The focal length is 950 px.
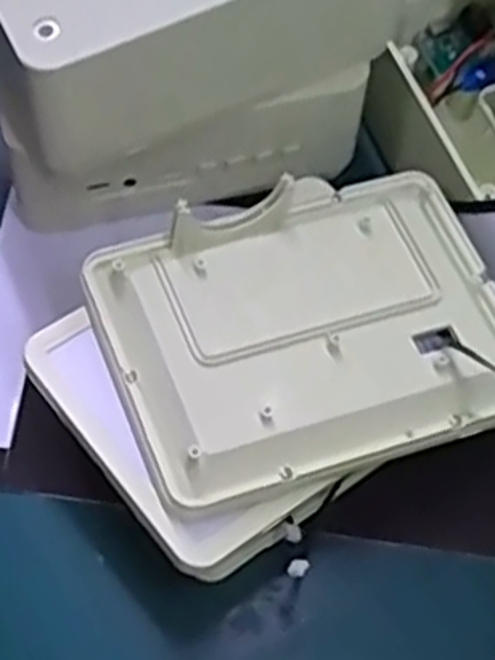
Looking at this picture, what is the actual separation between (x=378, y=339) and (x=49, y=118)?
13.1 centimetres

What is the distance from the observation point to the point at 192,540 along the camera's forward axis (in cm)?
29.3

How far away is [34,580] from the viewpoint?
0.355m

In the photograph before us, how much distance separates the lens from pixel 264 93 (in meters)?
0.357

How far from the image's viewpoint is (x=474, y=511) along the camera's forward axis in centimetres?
34.7

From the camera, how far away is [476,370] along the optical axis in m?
0.324

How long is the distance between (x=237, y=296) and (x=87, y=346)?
0.053 meters

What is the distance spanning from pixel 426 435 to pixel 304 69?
5.41 inches

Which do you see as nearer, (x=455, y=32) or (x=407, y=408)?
(x=407, y=408)

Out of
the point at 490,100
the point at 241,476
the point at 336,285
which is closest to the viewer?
the point at 241,476

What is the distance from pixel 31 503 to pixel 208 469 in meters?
0.096

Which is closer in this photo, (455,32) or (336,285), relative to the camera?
(336,285)

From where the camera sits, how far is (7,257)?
1.311ft

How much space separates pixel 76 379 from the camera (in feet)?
1.038

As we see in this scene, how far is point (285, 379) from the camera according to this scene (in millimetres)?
309

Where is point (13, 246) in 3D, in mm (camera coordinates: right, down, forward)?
(-99, -35, 402)

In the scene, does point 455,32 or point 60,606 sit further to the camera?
point 455,32

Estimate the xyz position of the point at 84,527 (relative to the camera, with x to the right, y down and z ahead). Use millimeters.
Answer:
(-62, 75, 355)

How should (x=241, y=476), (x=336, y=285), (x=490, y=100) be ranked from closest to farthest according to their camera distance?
1. (x=241, y=476)
2. (x=336, y=285)
3. (x=490, y=100)

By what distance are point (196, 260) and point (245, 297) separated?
0.069ft

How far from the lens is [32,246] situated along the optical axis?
40.7 centimetres

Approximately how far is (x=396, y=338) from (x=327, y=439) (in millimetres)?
44

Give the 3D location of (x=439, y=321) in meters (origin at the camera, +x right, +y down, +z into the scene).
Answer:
(0.063, -0.002, 0.333)
